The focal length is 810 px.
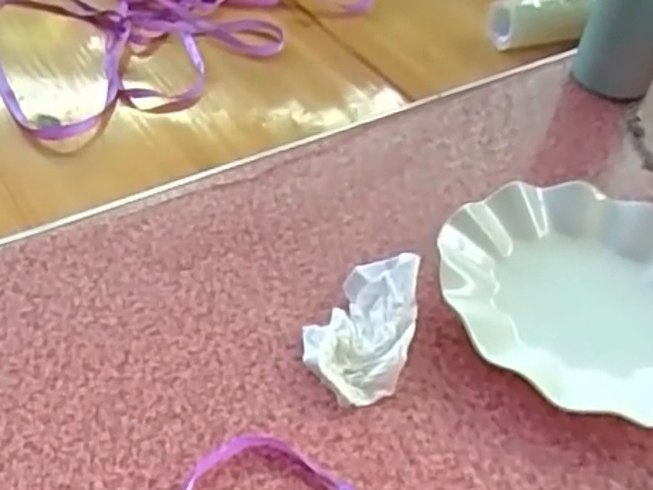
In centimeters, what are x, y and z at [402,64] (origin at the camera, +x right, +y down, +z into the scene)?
(7.3, -17.8, 79.3)

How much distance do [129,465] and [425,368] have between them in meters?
0.178

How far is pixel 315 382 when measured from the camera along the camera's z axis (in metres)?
0.474

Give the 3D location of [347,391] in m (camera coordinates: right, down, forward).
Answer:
(0.010, 0.082, 0.470)

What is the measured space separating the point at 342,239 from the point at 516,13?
1.070ft

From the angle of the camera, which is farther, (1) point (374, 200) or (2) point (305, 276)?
(1) point (374, 200)

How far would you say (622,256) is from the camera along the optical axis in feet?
1.825

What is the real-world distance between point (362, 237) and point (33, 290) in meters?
0.220

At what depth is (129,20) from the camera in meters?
0.756

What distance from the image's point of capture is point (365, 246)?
21.94 inches

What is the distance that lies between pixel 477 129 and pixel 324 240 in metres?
0.178

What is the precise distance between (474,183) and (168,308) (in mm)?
250

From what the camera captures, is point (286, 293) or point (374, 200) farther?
point (374, 200)

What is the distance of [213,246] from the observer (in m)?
0.539

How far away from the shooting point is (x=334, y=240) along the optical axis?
55.6 centimetres

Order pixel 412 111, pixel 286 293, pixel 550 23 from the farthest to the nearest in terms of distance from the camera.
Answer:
pixel 550 23, pixel 412 111, pixel 286 293

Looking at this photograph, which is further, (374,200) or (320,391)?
(374,200)

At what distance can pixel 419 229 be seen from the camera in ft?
1.870

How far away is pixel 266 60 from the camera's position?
2.468ft

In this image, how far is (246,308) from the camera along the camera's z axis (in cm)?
50.8

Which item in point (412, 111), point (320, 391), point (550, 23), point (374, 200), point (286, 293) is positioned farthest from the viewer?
point (550, 23)

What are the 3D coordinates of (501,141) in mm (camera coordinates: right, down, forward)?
(136, -82, 644)

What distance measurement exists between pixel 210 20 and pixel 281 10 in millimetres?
73
